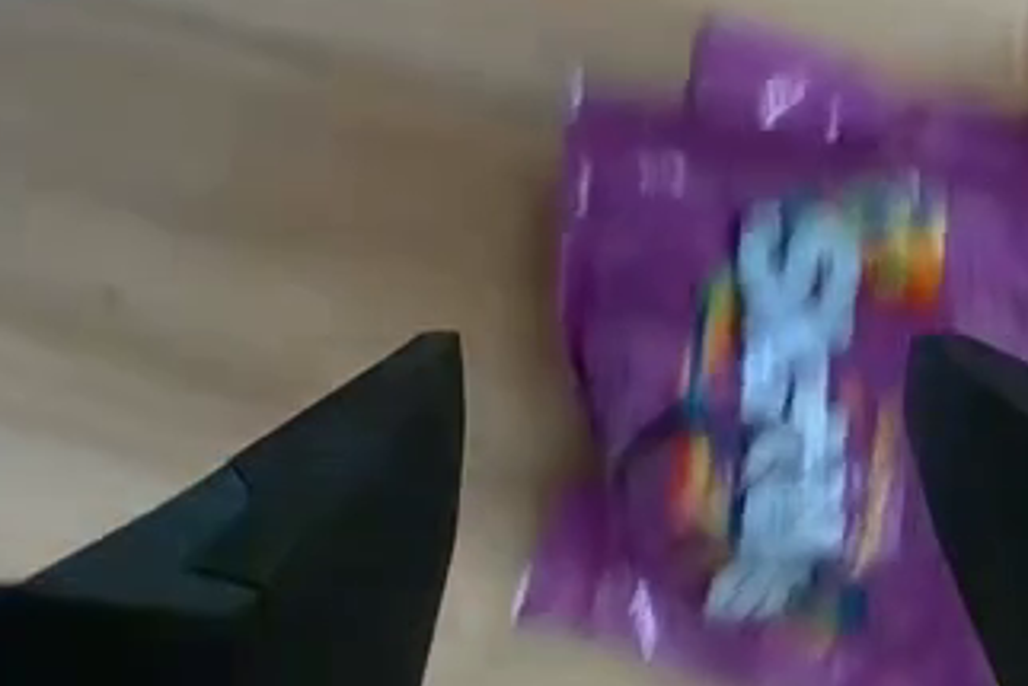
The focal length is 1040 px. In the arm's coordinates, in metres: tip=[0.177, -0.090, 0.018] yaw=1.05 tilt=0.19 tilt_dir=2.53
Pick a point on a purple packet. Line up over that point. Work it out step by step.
Purple packet: at (863, 387)
Going straight down, the gripper lands at: (693, 328)
Offset right in the picture ≈ 0.021 m
Offset up in the picture ≈ -0.008 m
Picture right, in the arm's axes = (cos(yaw), sin(yaw)) = (cos(1.05), sin(1.05)) = (0.498, 0.867)
Picture up, in the arm's axes = (-sin(yaw), cos(yaw)) = (-0.867, 0.498)
Move = offset right × picture right + offset up × picture up = 0.021 × (0.498, 0.867) + (-0.008) × (-0.867, 0.498) = (0.017, 0.014) m
New position = tip + move = (0.177, -0.090) + (0.017, 0.014) = (0.194, -0.076) m
Distance to move = √(0.017² + 0.014²) = 0.022 m
Lined up already (within 0.02 m)? 0.022 ≥ 0.02, so no
